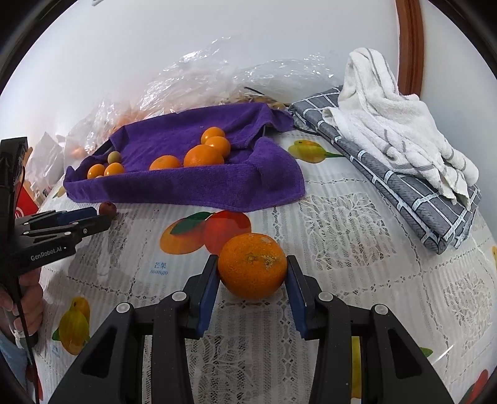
the large round orange mandarin at 252,261 is the destination; in depth from the camera, the white towel at 392,125 goes closer
For the large round orange mandarin at 252,261 to get to the white towel at 392,125, it must be dragged across the image to the right.
In this shot, the vertical image direction of the white towel at 392,125 with respect to the large round orange mandarin at 252,261 is up.
